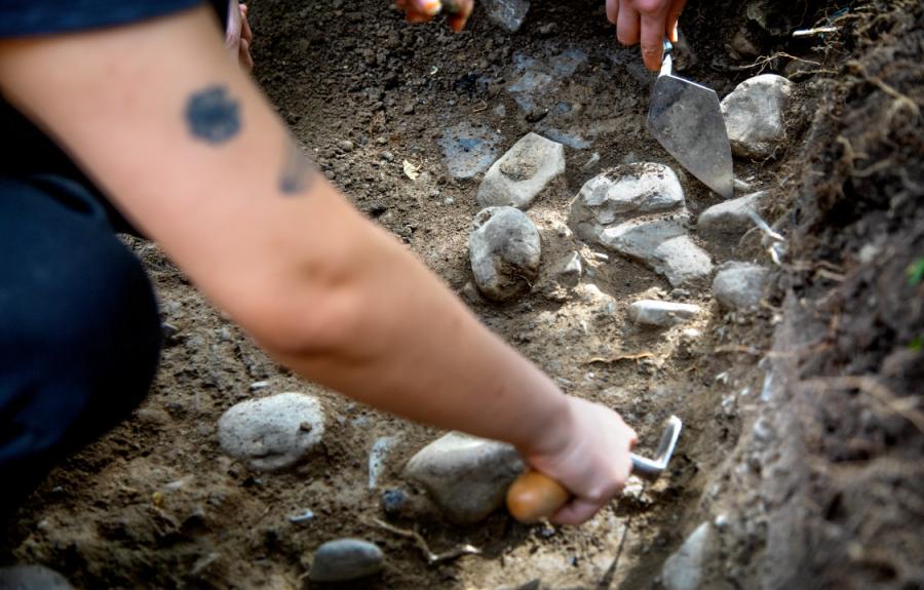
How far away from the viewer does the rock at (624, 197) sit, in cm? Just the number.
132.8

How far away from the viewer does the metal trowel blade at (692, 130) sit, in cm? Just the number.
134.9

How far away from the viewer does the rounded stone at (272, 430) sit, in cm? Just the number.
114.0

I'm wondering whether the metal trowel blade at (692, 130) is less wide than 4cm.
No

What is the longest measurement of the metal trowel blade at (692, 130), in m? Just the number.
0.143

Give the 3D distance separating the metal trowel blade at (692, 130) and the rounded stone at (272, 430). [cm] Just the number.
52.9

